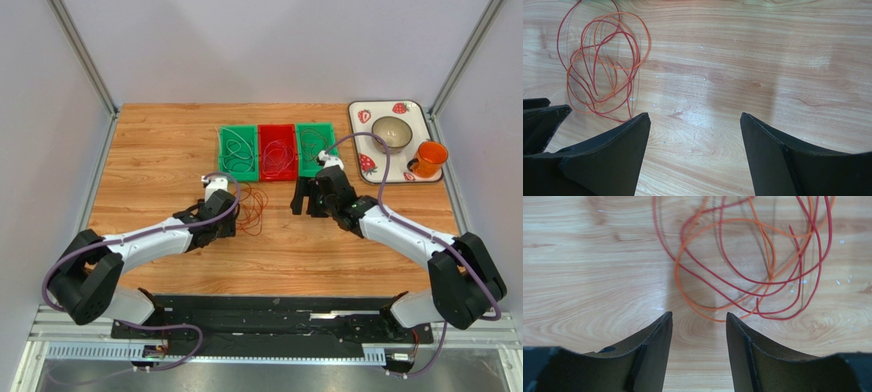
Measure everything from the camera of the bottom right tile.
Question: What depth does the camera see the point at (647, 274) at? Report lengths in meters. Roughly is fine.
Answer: 0.17 m.

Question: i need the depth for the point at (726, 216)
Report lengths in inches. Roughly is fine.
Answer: 7 in.

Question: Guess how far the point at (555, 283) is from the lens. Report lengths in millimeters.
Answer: 169 mm.

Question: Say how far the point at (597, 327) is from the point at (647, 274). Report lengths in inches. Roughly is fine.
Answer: 3 in.

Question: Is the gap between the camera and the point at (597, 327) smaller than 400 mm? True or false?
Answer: True.

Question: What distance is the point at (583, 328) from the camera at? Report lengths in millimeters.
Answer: 178 mm.

